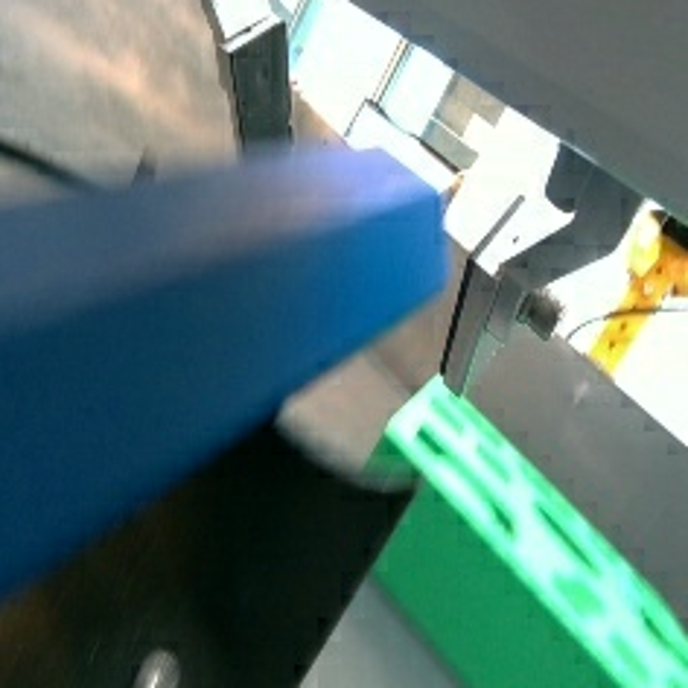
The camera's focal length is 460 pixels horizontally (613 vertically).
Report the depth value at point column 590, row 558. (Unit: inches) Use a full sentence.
The estimated depth of point column 590, row 558 from the camera is 12.3 in.
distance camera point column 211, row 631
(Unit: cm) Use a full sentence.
The z-distance from the camera to point column 211, row 631 is 12.4 cm.
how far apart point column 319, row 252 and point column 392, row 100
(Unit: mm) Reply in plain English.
Straight-line distance, point column 319, row 252 to point column 392, row 100: 3428 mm.
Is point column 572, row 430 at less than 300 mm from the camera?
No.
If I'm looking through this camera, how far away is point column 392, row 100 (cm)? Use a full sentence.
Seen from the camera, point column 392, row 100 lies at a depth of 325.5 cm.
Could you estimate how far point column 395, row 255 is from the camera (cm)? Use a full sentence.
Point column 395, row 255 has a depth from the camera of 12.4 cm.
